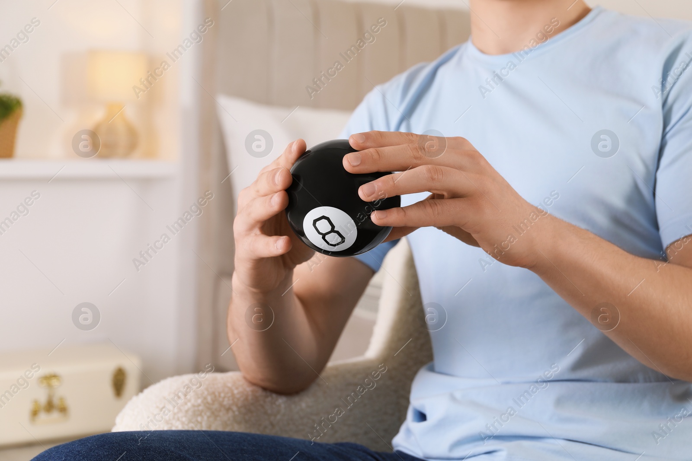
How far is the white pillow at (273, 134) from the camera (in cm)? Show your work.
Opposite edges: (217, 113), (350, 113)
Actual size ≈ 24.7 cm
Size in the image = 350 - 217 = 133 px
Focal length ≈ 1600 px
Distance from the camera = focal length · actual size / size in the image = 1600 · 24.7 / 133 = 297.1 cm
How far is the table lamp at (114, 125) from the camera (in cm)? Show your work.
Opposite edges: (116, 51), (116, 158)
Actual size ≈ 21.5 cm
Size in the image = 158 - 51 = 107 px
Distance from the camera = focal length · actual size / size in the image = 1600 · 21.5 / 107 = 321.5 cm
